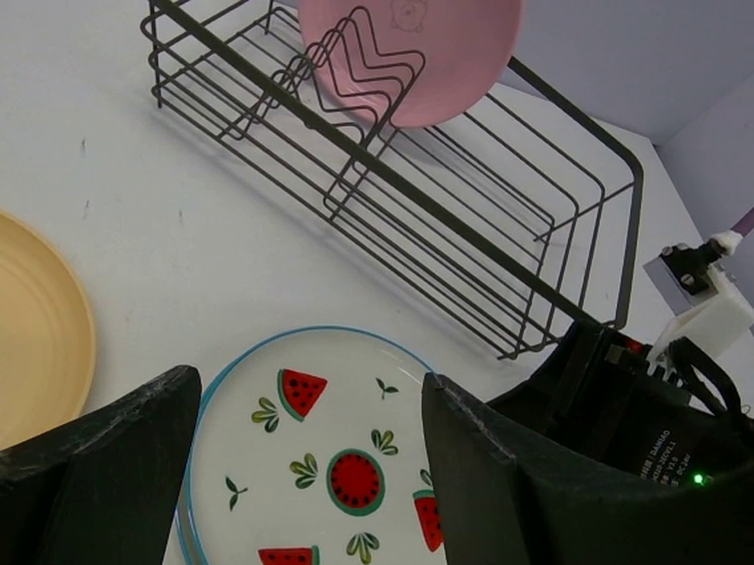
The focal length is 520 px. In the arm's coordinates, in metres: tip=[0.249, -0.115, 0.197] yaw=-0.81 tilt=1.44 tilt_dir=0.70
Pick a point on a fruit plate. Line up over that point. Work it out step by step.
Fruit plate: pixel (309, 521)
Going straight down, the gripper lands at: (180, 504)
Gap right in the image ~ 0.076 m
Gap up in the image ~ -0.002 m
Image right, in the arm's axes = (cos(yaw), sin(yaw)) = (cos(-0.81), sin(-0.81)) = (0.689, -0.724)
Image up, in the arm's axes = (-sin(yaw), cos(yaw)) = (0.724, 0.689)
Move = gap right * image right + gap up * image up = 0.076 * (0.689, -0.724) + (-0.002) * (0.724, 0.689) = (0.051, -0.056) m
Goal = tip + move = (0.249, -0.115) + (0.051, -0.056) = (0.300, -0.171) m
Distance to move = sqrt(0.051**2 + (-0.056)**2) = 0.076 m
Lined up before the move (within 0.02 m)? 0.076 >= 0.02, so no
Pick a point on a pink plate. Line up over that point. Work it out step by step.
Pink plate: pixel (466, 39)
Going straight down, the gripper lands at: (180, 504)
Gap right in the image ~ 0.161 m
Gap up in the image ~ 0.384 m
Image right, in the arm's axes = (cos(yaw), sin(yaw)) = (cos(-0.81), sin(-0.81)) = (0.689, -0.724)
Image up, in the arm's axes = (-sin(yaw), cos(yaw)) = (0.724, 0.689)
Move = gap right * image right + gap up * image up = 0.161 * (0.689, -0.724) + 0.384 * (0.724, 0.689) = (0.389, 0.148) m
Goal = tip + move = (0.249, -0.115) + (0.389, 0.148) = (0.638, 0.033) m
Distance to move = sqrt(0.389**2 + 0.148**2) = 0.416 m
Lined up before the move (within 0.02 m)? 0.416 >= 0.02, so no
